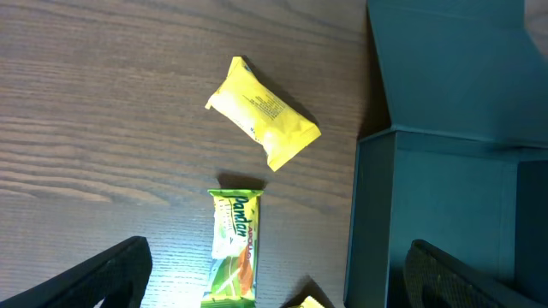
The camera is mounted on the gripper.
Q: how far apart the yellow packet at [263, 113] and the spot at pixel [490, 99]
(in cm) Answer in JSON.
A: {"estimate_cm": 22.0}
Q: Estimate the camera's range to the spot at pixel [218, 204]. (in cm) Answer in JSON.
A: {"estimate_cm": 27.1}
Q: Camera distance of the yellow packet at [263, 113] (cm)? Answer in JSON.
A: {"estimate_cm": 27.3}
